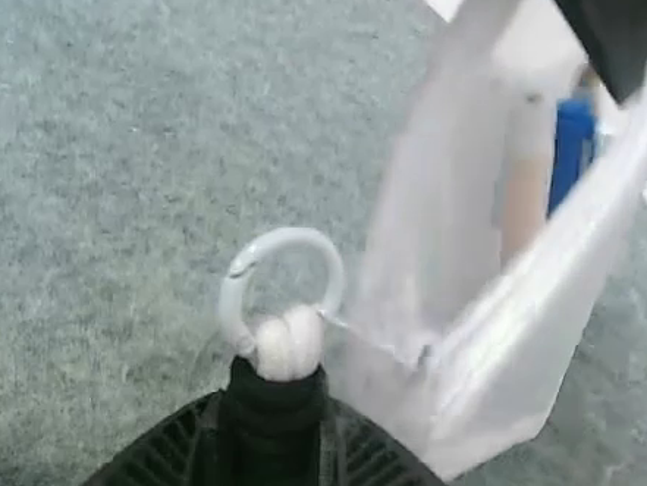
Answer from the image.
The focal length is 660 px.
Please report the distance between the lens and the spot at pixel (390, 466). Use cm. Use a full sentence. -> The spot at pixel (390, 466) sits 10.3 cm from the camera.
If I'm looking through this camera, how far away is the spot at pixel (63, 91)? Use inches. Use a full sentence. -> The z-distance from the camera to the spot at pixel (63, 91) is 13.0 in.
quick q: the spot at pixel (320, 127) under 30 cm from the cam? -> No.
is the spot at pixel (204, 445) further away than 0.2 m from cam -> No.
